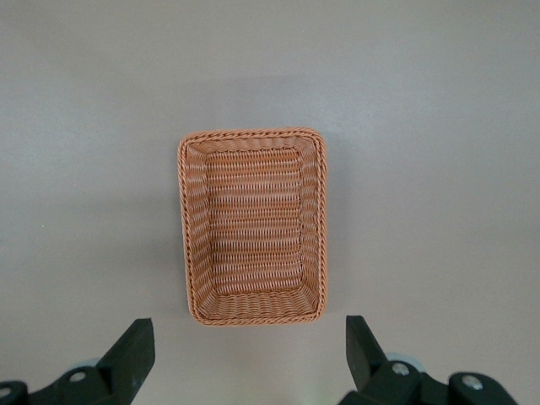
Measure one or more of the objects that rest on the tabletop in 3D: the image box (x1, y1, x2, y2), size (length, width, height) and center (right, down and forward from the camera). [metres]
1. brown wicker basket: [178, 127, 327, 326], [0.343, 0.244, 0.054], [-0.027, 0.046, 0.589] m

